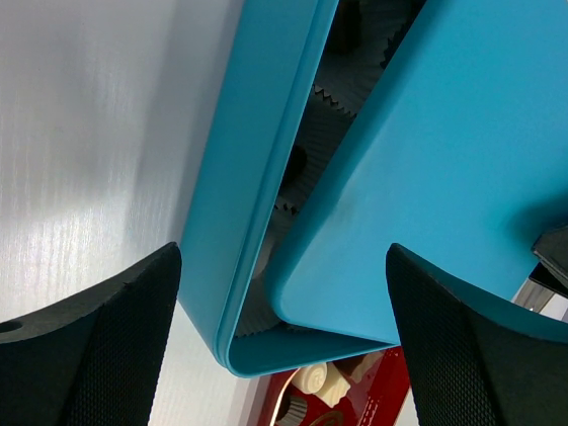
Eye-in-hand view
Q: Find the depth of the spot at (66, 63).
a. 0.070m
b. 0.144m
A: b
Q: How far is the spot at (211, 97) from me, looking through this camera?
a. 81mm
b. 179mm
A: b
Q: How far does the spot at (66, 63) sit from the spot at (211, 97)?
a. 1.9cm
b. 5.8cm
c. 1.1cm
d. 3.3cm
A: b
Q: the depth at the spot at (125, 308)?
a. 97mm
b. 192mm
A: a
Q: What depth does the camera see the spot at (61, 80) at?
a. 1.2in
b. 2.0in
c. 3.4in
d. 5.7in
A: d
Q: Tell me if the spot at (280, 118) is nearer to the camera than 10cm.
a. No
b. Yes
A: a
